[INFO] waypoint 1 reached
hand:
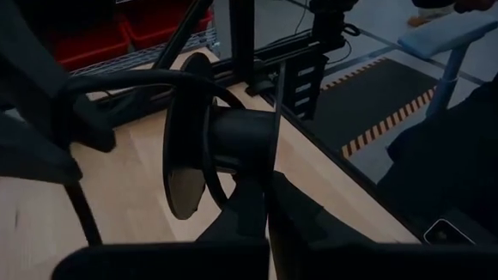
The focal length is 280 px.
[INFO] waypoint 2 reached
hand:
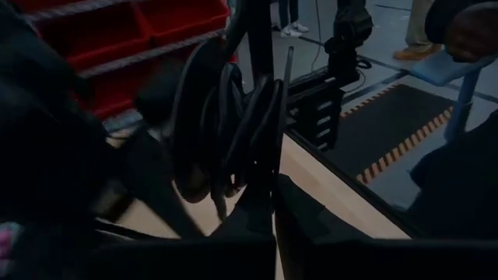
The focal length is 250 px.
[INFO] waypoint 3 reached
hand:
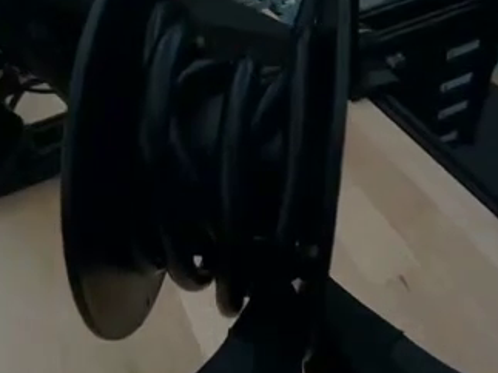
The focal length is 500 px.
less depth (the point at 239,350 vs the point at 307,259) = the point at 239,350
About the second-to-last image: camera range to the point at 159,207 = 13.4 centimeters
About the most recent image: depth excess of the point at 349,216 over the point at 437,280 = 5.2 centimeters
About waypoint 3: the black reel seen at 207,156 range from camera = 10.0 centimeters
